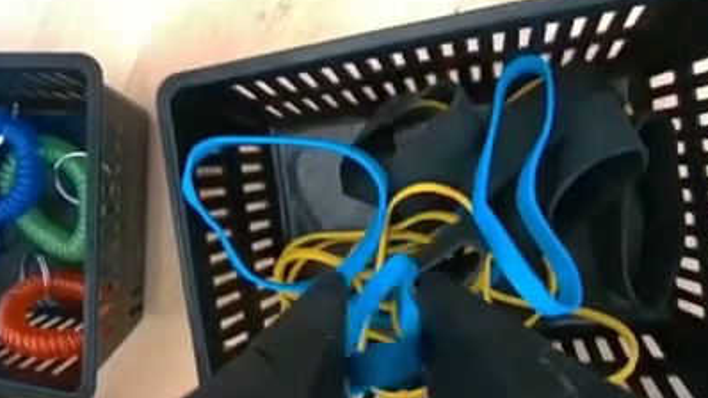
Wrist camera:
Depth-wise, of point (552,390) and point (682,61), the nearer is point (552,390).
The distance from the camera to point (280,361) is 7 centimeters.
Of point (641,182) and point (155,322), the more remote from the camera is point (155,322).
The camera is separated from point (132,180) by 21 centimeters.
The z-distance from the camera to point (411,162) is 17 centimeters.
